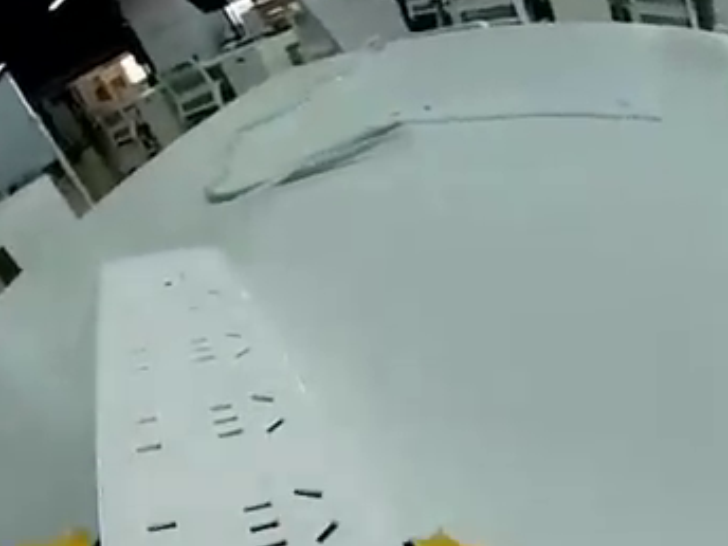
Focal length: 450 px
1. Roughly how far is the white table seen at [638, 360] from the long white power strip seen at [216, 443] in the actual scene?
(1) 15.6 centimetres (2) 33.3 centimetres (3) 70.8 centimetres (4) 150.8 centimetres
1
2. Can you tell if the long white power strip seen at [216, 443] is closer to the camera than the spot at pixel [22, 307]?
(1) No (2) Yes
2
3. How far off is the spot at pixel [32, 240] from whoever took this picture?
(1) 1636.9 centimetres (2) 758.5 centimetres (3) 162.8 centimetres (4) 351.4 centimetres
3
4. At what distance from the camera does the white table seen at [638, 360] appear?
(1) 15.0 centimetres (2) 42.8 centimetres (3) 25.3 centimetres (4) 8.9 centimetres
1
